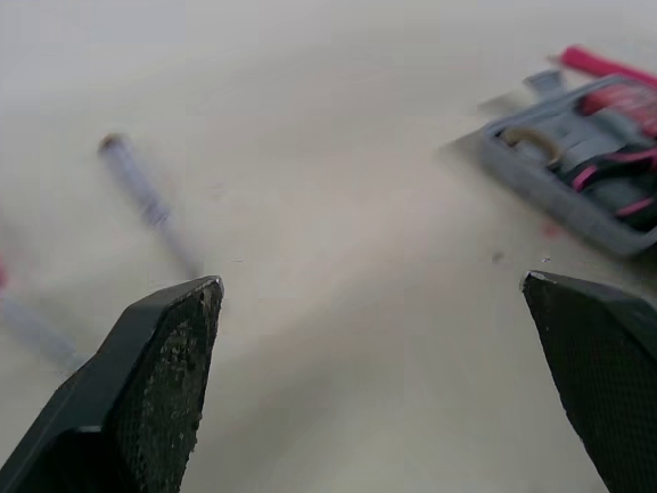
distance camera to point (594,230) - 9.6 inches
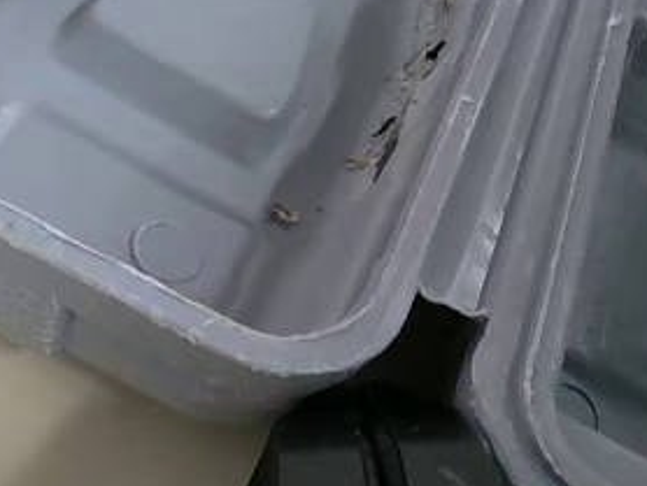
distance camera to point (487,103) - 3.9 inches
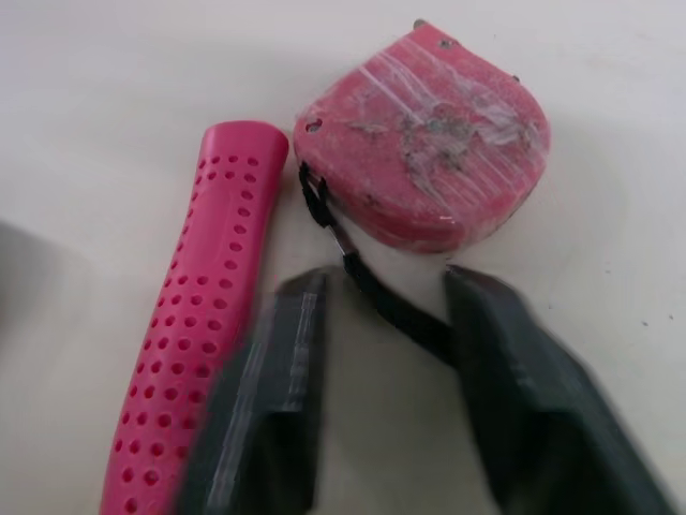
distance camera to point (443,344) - 3.6 inches
